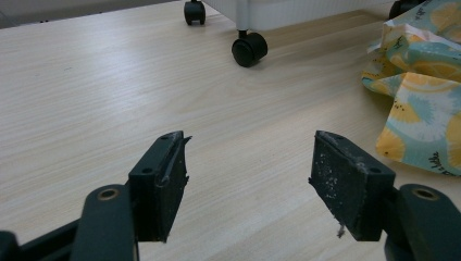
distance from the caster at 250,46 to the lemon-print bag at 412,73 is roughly 165 mm
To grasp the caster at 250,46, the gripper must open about 43 mm.
